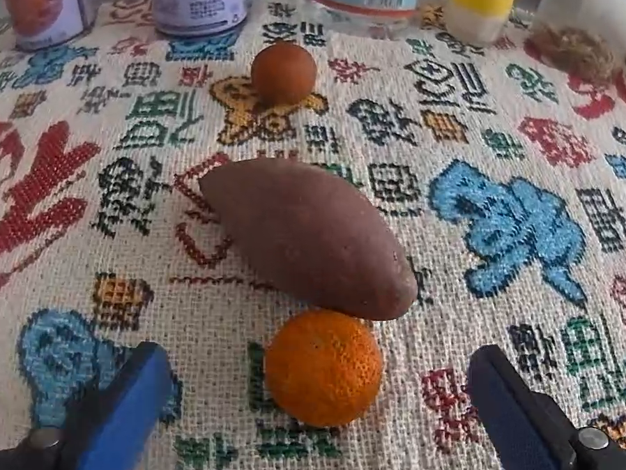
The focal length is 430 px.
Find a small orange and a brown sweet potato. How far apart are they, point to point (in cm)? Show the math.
Small orange: pixel (324, 371), depth ~ 10.2 cm
Brown sweet potato: pixel (309, 245), depth ~ 11.6 cm
Gap in the image plane ~ 3.1 cm
Depth gap = 11.6 - 10.2 = 1.4 cm
Total distance = sqrt(gap in the image plane**2 + depth gap**2) = sqrt(3.1**2 + 1.4**2) = 3.4 cm
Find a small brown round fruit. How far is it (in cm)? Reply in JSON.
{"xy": [284, 74], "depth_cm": 18.5}
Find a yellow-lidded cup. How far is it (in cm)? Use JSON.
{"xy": [479, 5], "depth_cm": 24.1}
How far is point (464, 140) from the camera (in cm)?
19.4
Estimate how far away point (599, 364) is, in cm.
12.7
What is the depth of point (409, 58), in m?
0.239
